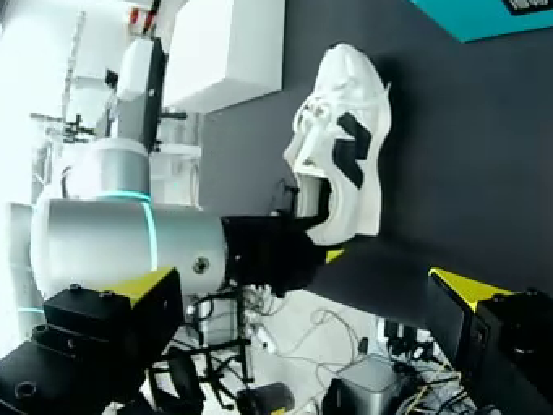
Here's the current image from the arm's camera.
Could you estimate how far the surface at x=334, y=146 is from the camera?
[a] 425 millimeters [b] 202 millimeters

[a]

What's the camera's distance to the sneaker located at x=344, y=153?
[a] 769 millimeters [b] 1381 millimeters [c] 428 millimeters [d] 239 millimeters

[c]

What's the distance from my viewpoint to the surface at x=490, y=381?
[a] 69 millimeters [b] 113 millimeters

[a]

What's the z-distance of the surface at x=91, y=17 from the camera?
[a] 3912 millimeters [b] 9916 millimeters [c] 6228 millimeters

[a]

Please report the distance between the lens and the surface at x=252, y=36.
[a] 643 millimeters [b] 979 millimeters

[a]

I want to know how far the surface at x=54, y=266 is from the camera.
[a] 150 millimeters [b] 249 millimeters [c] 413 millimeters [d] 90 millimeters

[b]

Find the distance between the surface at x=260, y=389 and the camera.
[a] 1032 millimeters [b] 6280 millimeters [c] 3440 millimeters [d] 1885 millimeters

[d]

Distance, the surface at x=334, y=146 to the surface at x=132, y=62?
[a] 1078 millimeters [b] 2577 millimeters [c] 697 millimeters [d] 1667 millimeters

[d]

